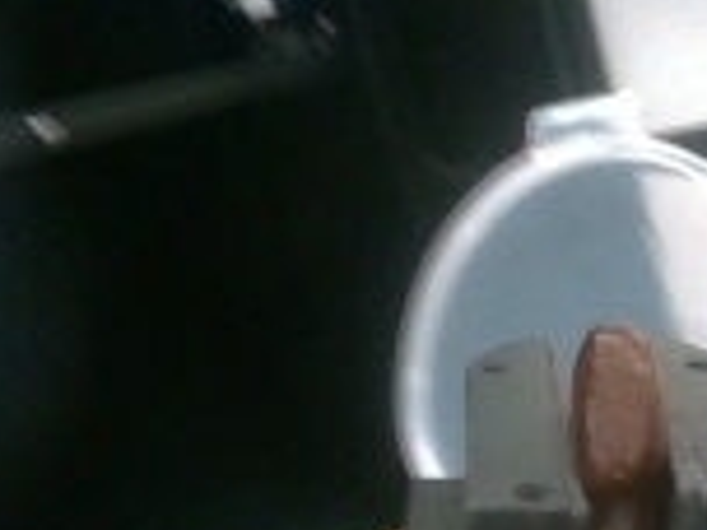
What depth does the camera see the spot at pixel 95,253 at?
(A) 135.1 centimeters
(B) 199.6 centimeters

A

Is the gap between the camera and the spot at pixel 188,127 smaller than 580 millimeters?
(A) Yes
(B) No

B

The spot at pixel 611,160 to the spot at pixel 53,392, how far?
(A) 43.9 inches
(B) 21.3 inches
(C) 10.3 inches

A

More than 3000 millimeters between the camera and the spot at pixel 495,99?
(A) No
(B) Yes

A

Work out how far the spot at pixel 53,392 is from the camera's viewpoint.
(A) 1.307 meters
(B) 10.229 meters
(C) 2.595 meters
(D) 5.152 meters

A

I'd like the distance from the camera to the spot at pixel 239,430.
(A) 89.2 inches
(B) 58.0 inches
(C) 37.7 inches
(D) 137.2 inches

B

